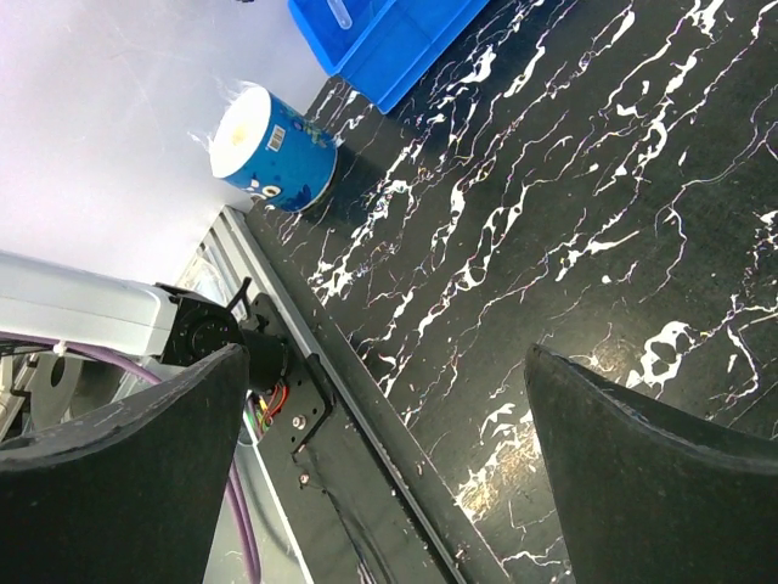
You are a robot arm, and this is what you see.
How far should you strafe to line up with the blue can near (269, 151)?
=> Left by 5.1in
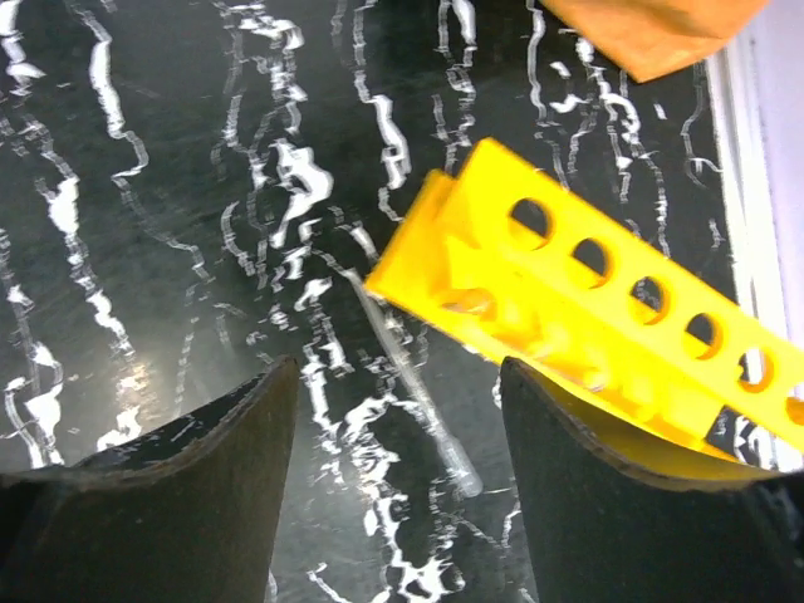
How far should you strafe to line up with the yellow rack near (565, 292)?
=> Right by 2.7in
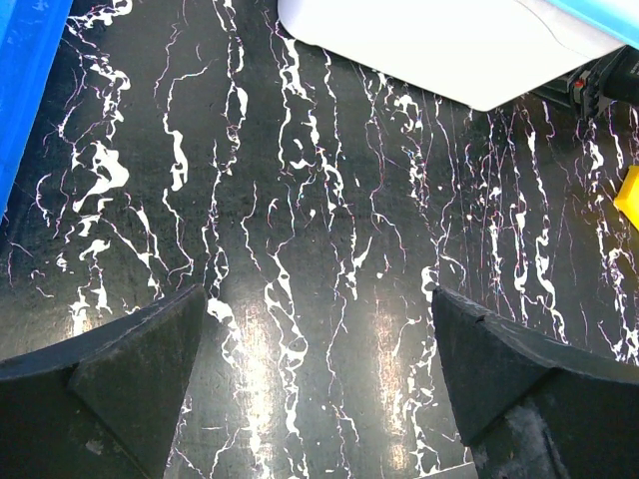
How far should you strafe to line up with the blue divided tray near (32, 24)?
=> Left by 7.4in
